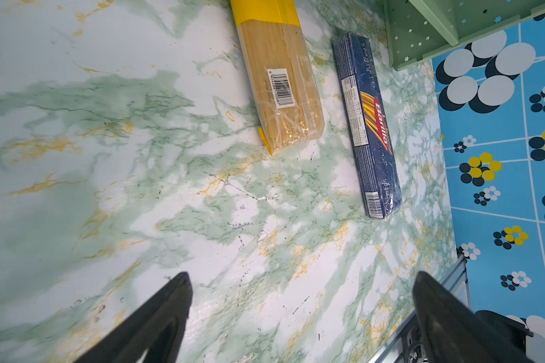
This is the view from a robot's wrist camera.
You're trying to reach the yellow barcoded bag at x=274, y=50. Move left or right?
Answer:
Pretty sure it's left.
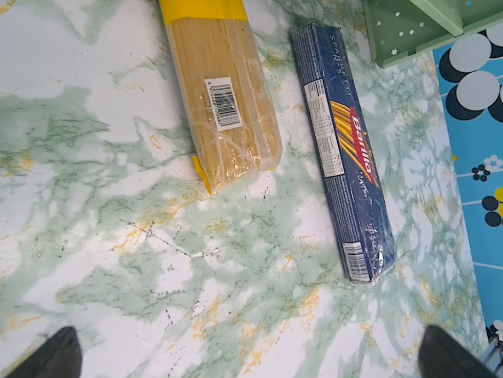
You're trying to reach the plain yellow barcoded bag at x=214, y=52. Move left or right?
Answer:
Pretty sure it's left.
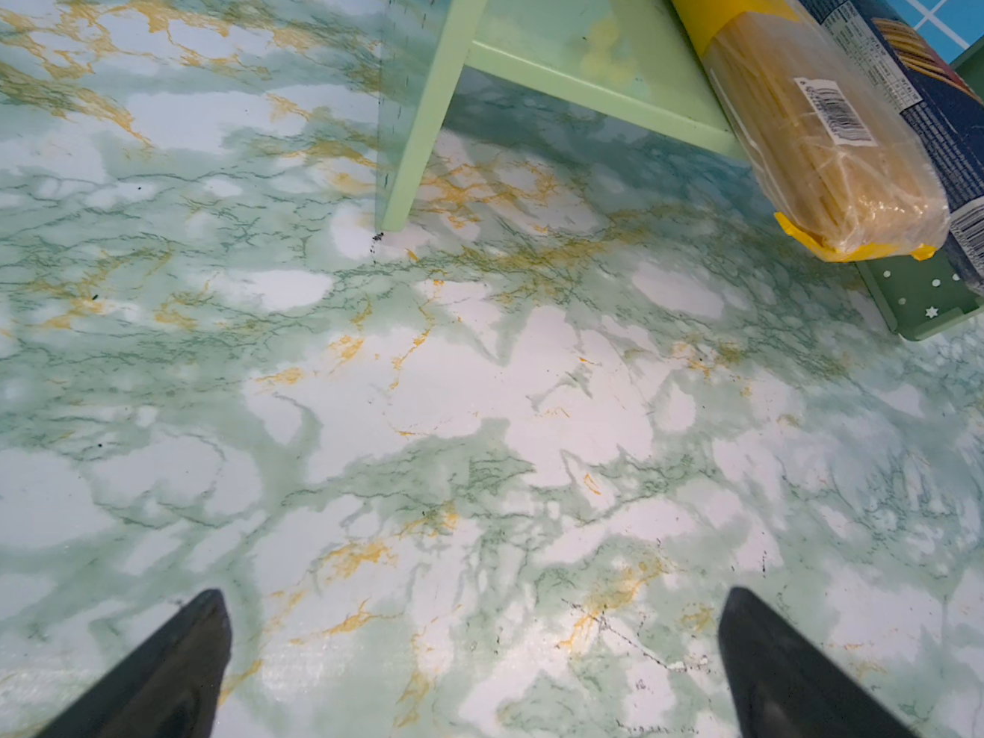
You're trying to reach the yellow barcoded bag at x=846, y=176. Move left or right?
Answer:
Pretty sure it's right.
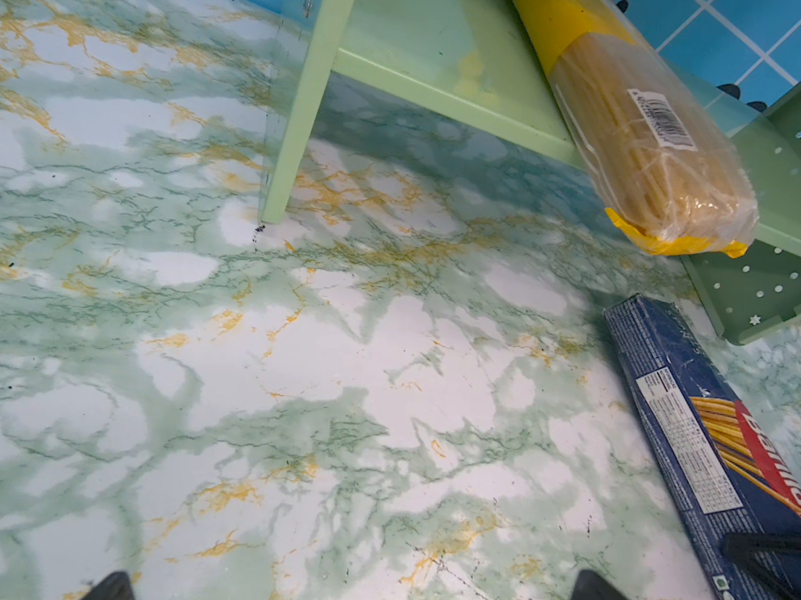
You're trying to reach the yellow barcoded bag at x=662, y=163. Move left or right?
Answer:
Pretty sure it's right.
